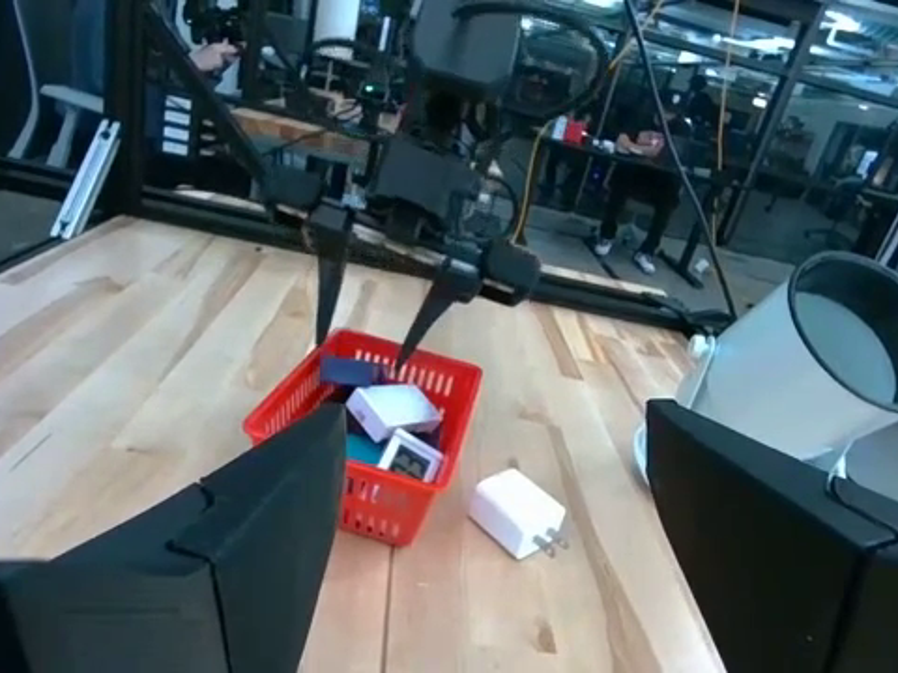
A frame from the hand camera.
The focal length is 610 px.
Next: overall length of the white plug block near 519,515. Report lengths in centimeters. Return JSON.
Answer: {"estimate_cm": 6}
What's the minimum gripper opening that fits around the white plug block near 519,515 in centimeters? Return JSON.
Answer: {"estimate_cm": 4}
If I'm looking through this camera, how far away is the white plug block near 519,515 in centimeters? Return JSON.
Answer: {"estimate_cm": 35}
